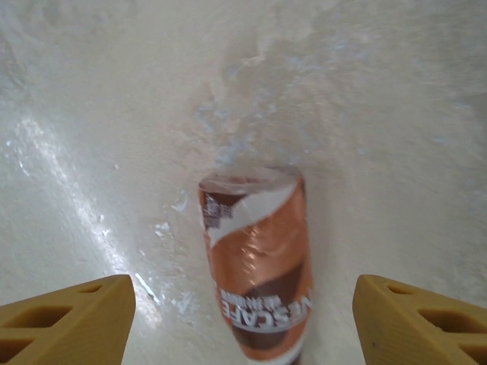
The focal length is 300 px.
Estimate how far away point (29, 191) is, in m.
0.20
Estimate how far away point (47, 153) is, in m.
0.20
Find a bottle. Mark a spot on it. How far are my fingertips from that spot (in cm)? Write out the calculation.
Where the fingertips would meet: at (243, 288), depth: about 9.4 cm
Bottle: at (257, 255), depth: about 14.0 cm
Forward = object depth - fingertip depth = 14.0 - 9.4 = 4.6 cm
Right of the fingertips: about 0.7 cm
Down from the fingertips: about 0.1 cm
Distance = sqrt(forward^2 + right^2 + down^2) = sqrt(4.6^2 + 0.7^2 + 0.1^2) = 4.7 cm
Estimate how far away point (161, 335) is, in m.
0.21
